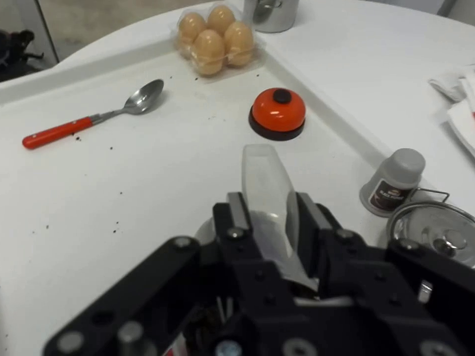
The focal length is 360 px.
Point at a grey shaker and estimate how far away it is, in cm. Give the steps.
Location: (393, 180)
Endpoints: (369, 211), (418, 152)
Apparent size = sqrt((418 - 369)**2 + (211 - 152)**2) = 77 px
True size ~ 7.7 cm
Distance from the camera = focal length * true size / apparent size = 360 * 7.7 / 77 = 36.0 cm
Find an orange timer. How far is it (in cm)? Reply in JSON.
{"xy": [279, 111], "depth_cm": 43.1}
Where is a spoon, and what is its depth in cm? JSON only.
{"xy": [139, 99], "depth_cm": 47.8}
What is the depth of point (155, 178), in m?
0.421
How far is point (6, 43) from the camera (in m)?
1.416
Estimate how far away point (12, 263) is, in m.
0.365
